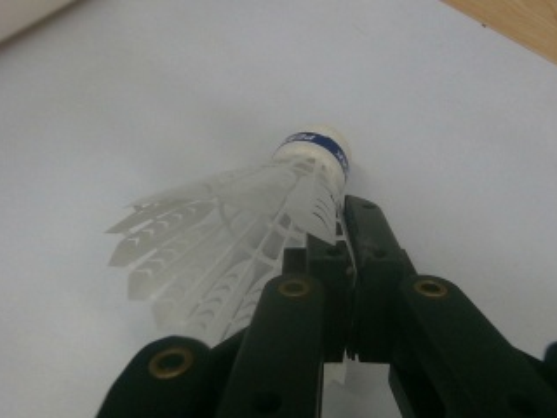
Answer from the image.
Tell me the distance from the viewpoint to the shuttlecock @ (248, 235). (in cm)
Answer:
12.5 cm, roughly.
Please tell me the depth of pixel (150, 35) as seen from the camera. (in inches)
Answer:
Close to 7.1 in.
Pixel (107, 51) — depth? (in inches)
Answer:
The camera is 6.9 in from pixel (107, 51).
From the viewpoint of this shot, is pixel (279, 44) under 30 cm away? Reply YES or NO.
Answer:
YES
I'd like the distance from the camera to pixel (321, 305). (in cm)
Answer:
Around 6.8 cm.
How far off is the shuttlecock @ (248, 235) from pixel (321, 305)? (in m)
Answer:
Roughly 0.060 m.
